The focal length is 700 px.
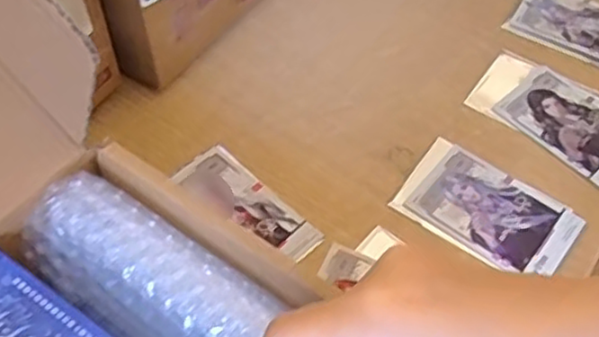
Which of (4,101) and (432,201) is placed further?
(432,201)

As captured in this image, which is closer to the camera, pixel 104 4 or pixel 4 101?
pixel 4 101

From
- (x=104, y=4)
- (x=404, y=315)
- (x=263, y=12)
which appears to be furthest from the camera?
(x=263, y=12)

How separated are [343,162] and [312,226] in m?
0.056

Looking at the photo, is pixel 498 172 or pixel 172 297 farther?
pixel 498 172

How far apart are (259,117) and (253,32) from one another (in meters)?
0.087

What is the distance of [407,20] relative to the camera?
55.7cm

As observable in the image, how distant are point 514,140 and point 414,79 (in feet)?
0.294

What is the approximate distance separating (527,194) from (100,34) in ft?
0.964

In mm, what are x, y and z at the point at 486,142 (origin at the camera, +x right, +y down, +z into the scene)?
(129, -18, 476)

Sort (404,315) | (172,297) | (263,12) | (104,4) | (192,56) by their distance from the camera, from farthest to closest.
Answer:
1. (263,12)
2. (192,56)
3. (104,4)
4. (172,297)
5. (404,315)

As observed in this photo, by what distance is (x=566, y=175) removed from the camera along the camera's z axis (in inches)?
18.20

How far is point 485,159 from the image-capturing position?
469 millimetres

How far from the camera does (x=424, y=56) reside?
534mm

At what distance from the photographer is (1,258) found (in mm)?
310

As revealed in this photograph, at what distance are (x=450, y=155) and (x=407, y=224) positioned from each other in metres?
0.065

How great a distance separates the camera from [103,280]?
0.316 metres

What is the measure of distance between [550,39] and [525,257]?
20.6cm

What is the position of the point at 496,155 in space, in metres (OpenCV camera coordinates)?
(0.135, -0.009, 0.471)

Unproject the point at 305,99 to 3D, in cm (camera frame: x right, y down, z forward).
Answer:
(0.4, -5.0, 50.1)

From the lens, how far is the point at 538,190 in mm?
453

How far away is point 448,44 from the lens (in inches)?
21.33

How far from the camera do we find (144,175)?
13.22 inches
